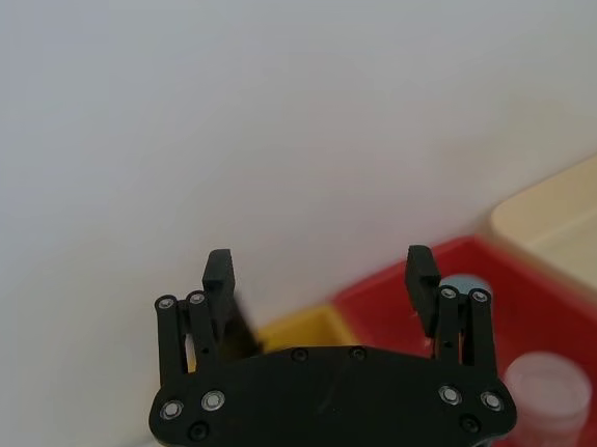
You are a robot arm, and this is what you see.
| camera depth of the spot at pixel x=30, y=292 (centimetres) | 30 |
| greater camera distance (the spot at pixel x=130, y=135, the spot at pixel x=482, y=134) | spot at pixel x=482, y=134 |
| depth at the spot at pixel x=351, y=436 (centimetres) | 10 |
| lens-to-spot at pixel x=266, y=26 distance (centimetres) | 31 |
